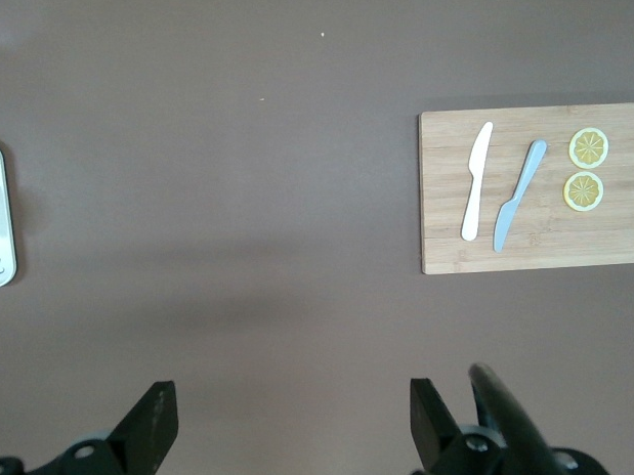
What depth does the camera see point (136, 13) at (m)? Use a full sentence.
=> The estimated depth of point (136, 13) from the camera is 0.559 metres.
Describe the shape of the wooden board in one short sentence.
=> The wooden board is rectangular.
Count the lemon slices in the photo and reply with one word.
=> Two
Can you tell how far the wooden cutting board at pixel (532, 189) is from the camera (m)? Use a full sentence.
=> From where the picture was taken, the wooden cutting board at pixel (532, 189) is about 0.572 metres away.
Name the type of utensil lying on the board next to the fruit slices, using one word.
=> Knife
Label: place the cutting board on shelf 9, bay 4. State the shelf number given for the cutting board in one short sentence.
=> The cutting board should go on shelf 9.
